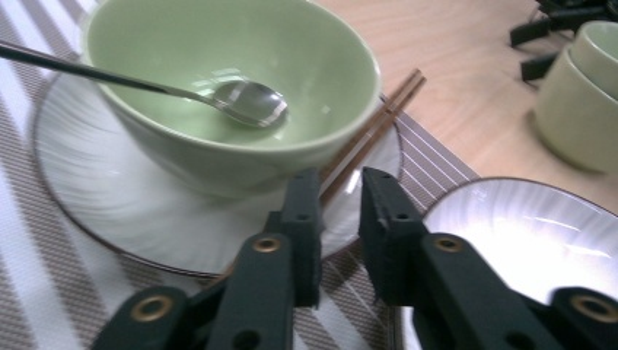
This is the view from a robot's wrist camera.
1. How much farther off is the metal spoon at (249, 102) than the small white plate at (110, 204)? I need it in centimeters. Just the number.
3.7
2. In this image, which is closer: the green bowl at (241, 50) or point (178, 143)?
point (178, 143)
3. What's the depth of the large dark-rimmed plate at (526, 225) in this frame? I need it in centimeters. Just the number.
18.1
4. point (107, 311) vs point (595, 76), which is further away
point (595, 76)
